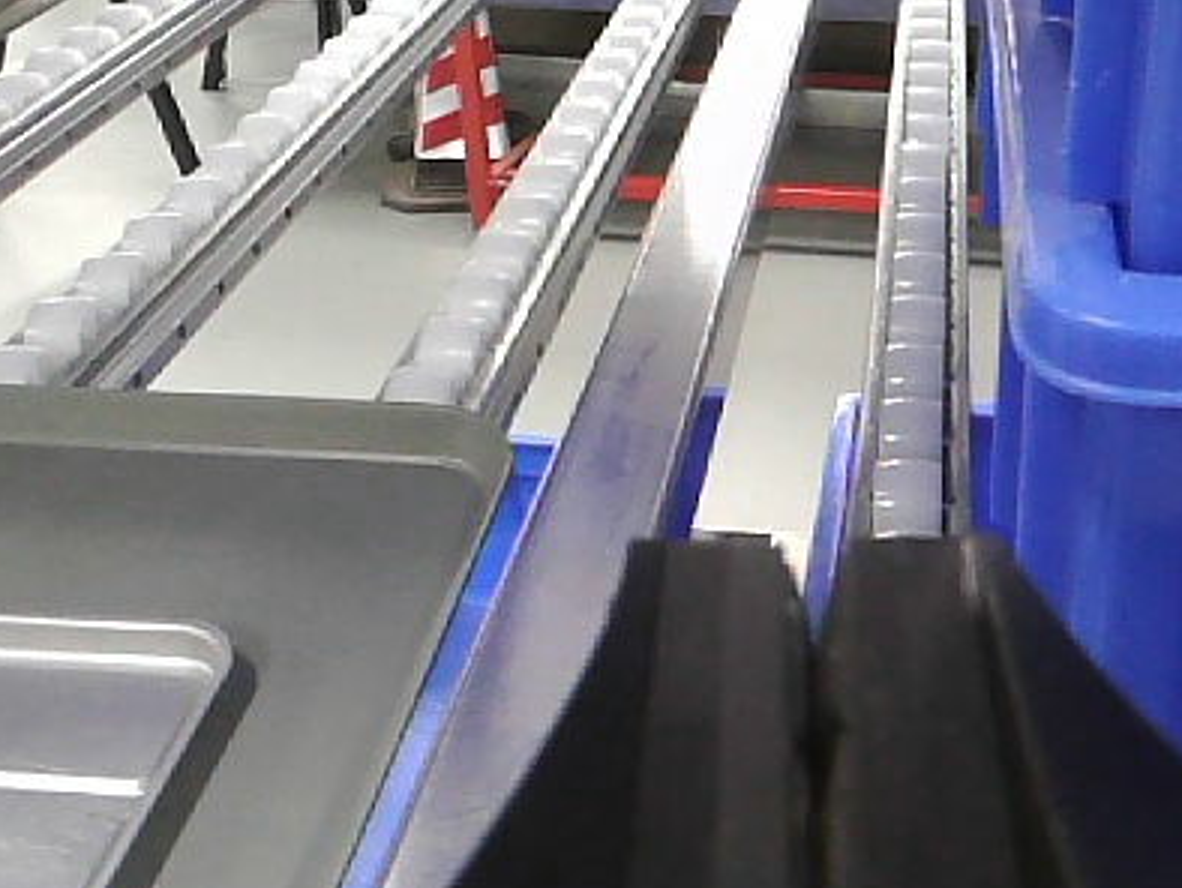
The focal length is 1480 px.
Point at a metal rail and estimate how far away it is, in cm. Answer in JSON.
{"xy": [607, 493], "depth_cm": 37.9}
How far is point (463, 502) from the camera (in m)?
0.442
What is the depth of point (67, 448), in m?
0.469
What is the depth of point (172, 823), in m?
0.337
